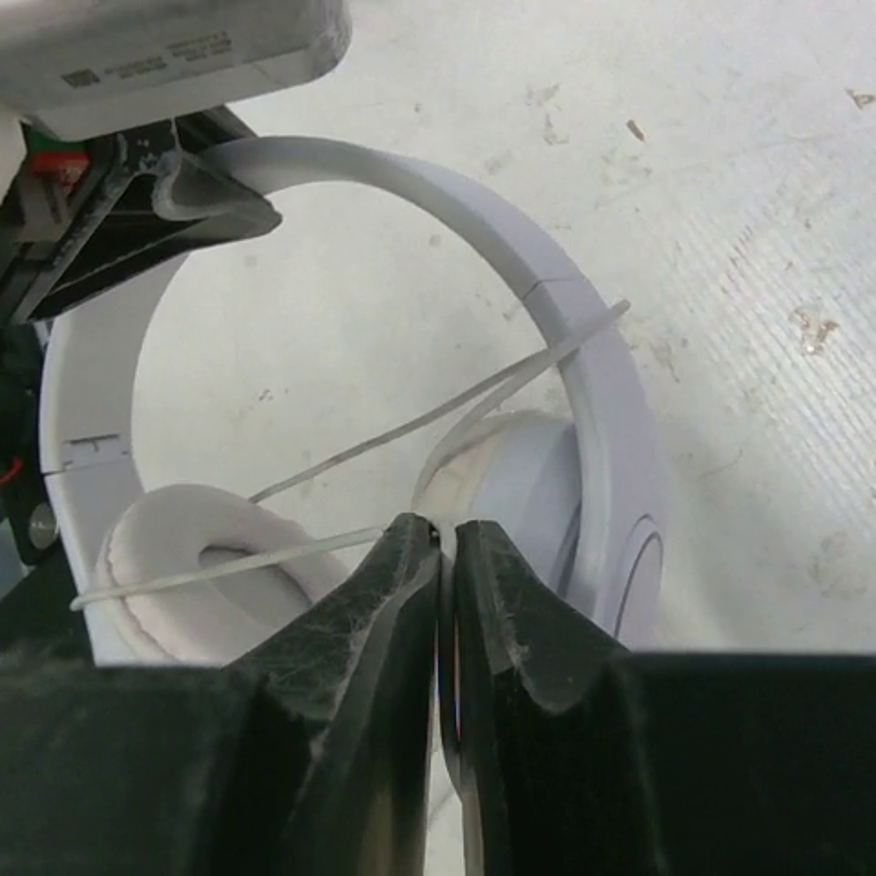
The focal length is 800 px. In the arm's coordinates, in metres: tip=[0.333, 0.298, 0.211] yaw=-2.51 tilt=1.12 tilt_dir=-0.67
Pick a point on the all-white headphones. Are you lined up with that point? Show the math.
All-white headphones: pixel (550, 475)
Where the gripper would land, going straight down: (686, 556)
Error right in the image ≈ 0.009 m (measured parallel to the ground, though from here the point appears left of the landing spot)
Error up in the image ≈ 0.014 m
Image right, in the arm's axes = (cos(yaw), sin(yaw)) = (cos(-2.51), sin(-2.51)) = (-0.807, -0.590)
Image up, in the arm's axes = (-sin(yaw), cos(yaw)) = (0.590, -0.807)
Move = error right × image right + error up × image up = 0.009 × (-0.807, -0.590) + 0.014 × (0.590, -0.807) = (0.001, -0.017) m
New position = tip + move = (0.333, 0.298) + (0.001, -0.017) = (0.334, 0.281) m
Distance to move = √(0.001² + (-0.017)²) = 0.017 m
Lined up (within 0.02 m)? 0.017 < 0.02, so yes
